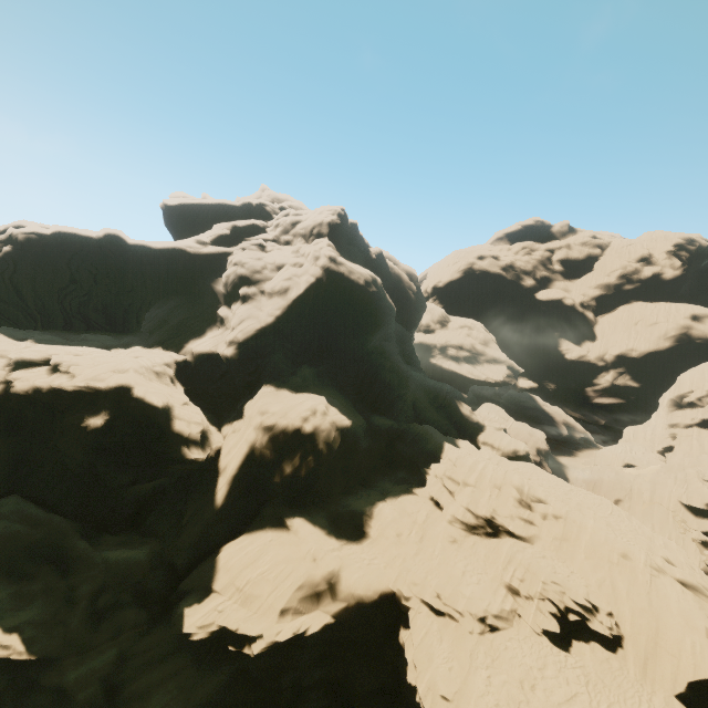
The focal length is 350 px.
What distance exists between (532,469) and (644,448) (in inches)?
1749

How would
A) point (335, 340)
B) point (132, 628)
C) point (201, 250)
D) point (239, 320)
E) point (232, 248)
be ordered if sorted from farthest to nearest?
point (232, 248) → point (201, 250) → point (335, 340) → point (239, 320) → point (132, 628)

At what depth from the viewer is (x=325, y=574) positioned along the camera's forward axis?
21.6m

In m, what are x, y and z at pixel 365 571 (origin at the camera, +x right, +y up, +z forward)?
(0.73, -13.71, 22.33)

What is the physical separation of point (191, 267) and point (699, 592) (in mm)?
52573

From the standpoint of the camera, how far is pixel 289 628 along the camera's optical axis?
19.0m

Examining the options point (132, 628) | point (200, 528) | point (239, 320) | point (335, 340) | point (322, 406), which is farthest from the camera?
point (335, 340)

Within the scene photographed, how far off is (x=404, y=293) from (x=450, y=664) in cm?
5607

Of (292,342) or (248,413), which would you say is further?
(292,342)

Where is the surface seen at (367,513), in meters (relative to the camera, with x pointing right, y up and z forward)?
(1.05, -12.19, 27.00)

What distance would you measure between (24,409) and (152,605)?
16.5 metres

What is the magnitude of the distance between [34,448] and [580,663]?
35.7 meters

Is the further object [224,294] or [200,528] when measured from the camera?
[224,294]

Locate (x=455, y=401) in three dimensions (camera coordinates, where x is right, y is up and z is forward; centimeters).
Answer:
(1545, -718, 5403)

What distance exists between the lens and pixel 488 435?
50.6m

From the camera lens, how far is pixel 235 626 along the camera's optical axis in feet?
61.4

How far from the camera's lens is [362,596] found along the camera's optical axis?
21.0 metres

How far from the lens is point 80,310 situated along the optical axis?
130 feet

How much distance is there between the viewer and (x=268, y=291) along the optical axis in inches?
1590

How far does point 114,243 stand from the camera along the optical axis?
40812 mm

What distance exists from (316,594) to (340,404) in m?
16.7

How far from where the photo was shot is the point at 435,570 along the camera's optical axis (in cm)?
2227

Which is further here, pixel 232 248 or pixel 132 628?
pixel 232 248
